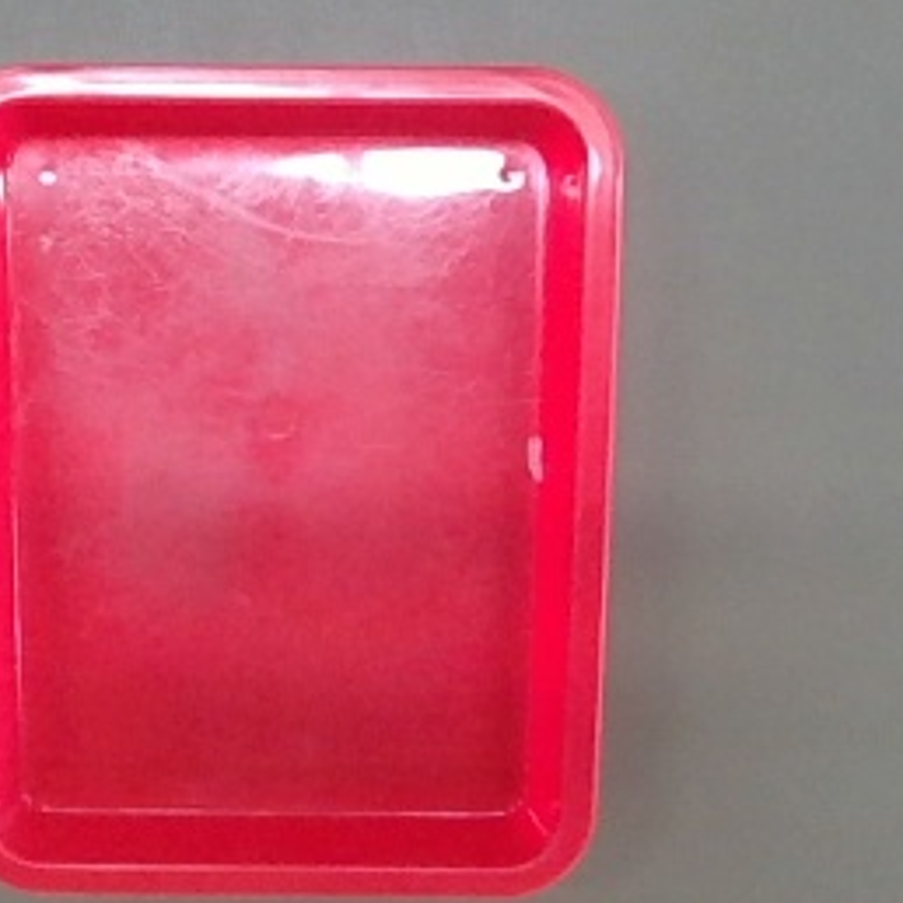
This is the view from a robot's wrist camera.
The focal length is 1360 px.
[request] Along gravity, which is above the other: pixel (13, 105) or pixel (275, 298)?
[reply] pixel (13, 105)
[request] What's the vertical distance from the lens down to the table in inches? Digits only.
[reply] 22.0
